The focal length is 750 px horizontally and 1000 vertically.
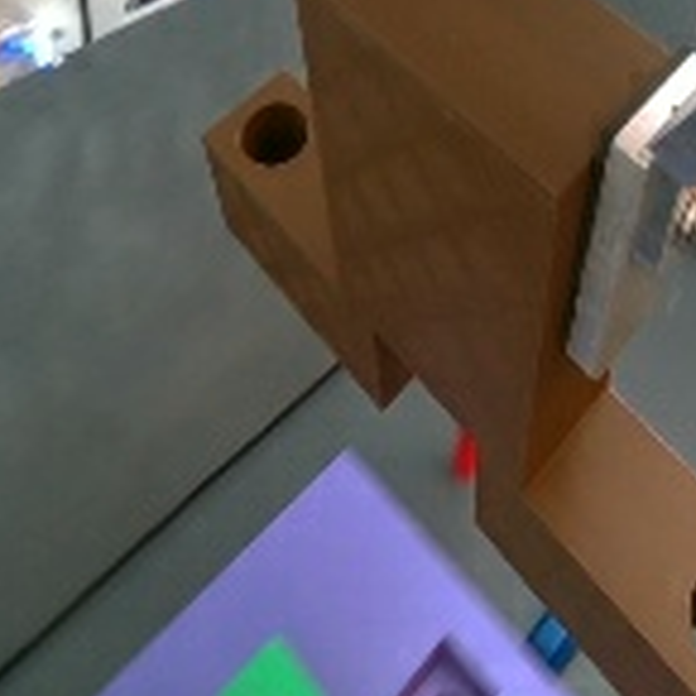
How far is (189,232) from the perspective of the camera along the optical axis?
47.4 centimetres

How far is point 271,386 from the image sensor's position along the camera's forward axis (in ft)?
1.66

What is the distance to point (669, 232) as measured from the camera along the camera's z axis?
0.11 meters

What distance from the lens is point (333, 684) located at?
1.180 ft

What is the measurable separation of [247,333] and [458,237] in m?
0.37

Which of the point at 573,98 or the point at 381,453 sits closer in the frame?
the point at 573,98

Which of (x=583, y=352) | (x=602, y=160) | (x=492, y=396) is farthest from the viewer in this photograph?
(x=492, y=396)

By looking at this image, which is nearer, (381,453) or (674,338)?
(381,453)

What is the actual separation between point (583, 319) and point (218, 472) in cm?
38.8

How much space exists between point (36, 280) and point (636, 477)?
13.87 inches

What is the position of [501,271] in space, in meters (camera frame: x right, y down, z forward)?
(0.027, -0.010, 0.129)

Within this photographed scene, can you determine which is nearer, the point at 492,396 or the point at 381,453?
the point at 492,396

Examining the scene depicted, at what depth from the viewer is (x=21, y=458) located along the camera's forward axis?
0.42 m

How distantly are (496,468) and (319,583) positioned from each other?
231 mm

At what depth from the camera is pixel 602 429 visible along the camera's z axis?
175mm

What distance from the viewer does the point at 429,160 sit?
130 mm

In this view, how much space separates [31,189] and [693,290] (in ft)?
1.56

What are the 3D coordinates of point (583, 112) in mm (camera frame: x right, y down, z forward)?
(37, -28, 115)

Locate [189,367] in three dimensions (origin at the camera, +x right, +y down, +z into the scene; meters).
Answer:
(-0.096, 0.009, 0.475)

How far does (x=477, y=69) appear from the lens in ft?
0.40

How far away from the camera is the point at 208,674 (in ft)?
1.19

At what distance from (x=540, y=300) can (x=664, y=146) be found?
2.9cm

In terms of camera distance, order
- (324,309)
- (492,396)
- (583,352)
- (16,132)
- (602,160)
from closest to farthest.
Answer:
(602,160) < (583,352) < (492,396) < (324,309) < (16,132)
